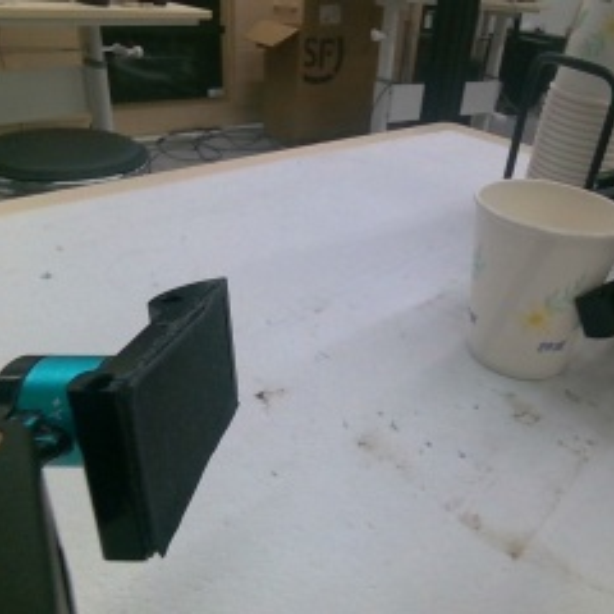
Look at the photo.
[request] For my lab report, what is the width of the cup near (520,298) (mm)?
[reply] About 55 millimeters.
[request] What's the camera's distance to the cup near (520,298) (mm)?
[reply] Its depth is about 250 millimeters.
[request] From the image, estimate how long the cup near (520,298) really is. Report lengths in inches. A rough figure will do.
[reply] I make the cup near (520,298) about 4 inches.
